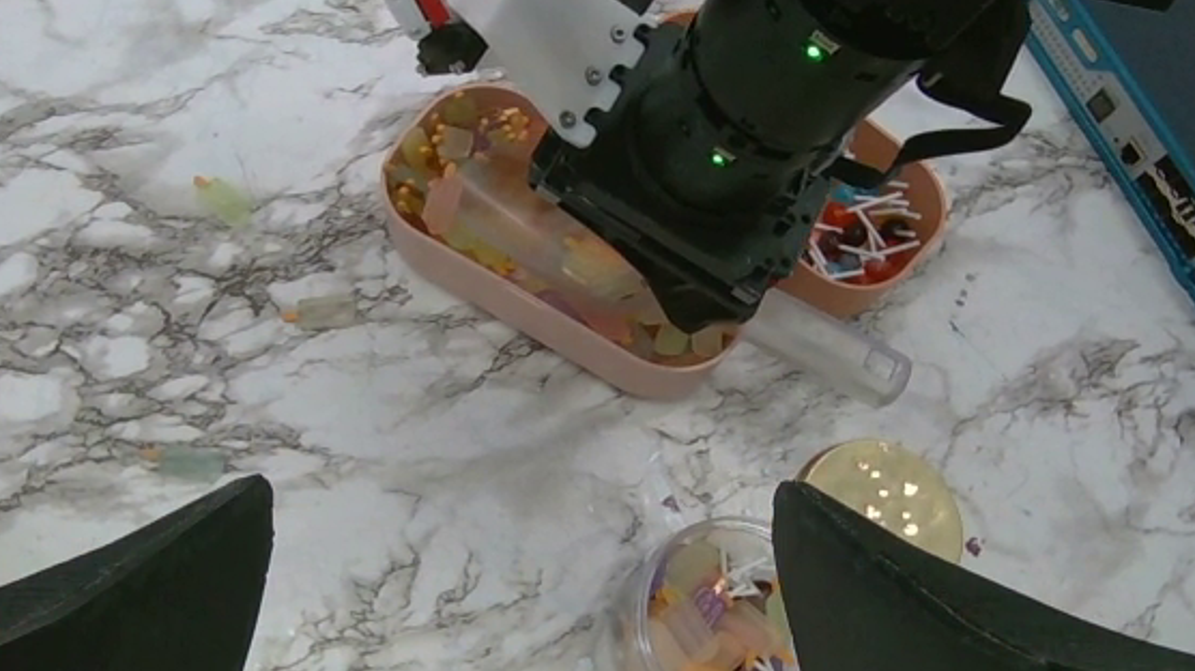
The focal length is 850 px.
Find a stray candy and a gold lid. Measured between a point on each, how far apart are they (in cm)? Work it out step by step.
Stray candy: at (231, 205), depth ≈ 43.2 cm
Gold lid: at (884, 480), depth ≈ 40.9 cm
Offset in the image plane ≈ 35.6 cm
Depth offset = 43.2 - 40.9 = 2.3 cm
Distance = √(offset in the image plane² + depth offset²) = √(35.6² + 2.3²) = 35.7 cm
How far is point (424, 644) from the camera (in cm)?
36.5
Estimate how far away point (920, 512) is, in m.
0.404
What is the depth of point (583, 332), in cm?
38.7
